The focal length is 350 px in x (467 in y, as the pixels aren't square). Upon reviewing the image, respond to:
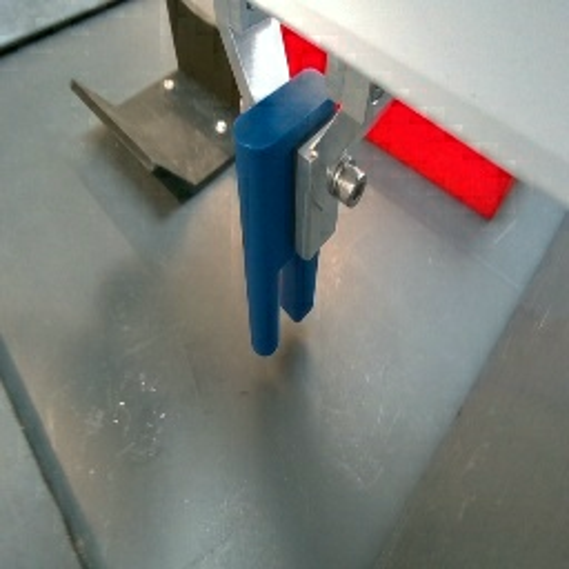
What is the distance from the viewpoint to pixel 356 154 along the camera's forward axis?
28.3cm

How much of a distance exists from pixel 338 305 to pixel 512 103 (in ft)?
0.52

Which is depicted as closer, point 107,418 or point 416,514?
point 416,514

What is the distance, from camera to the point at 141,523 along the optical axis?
16.2 centimetres

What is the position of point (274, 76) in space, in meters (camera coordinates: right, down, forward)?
(-0.001, -0.059, 0.131)

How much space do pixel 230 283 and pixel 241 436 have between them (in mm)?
76

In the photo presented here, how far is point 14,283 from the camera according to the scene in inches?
9.02

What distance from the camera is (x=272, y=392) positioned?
19.1cm

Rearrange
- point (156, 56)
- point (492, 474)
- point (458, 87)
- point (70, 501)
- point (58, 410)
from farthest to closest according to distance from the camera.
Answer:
point (156, 56)
point (58, 410)
point (70, 501)
point (492, 474)
point (458, 87)

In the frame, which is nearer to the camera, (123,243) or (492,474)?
(492,474)

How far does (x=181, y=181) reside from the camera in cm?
25.1

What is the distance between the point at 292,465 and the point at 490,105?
0.15m

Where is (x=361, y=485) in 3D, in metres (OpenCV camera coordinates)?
(0.040, 0.073, 0.168)

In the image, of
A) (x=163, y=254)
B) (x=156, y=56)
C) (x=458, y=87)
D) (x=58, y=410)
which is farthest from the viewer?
(x=156, y=56)

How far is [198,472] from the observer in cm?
17.2

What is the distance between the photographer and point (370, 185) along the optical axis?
0.871ft

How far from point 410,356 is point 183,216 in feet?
0.56

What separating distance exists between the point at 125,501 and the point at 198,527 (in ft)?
0.12

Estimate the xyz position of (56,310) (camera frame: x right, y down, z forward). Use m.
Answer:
(-0.141, 0.012, 0.219)

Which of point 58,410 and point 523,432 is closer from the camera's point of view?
point 523,432

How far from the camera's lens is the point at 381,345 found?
202 millimetres

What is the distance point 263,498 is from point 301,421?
35 mm

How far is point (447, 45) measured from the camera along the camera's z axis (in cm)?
6.5
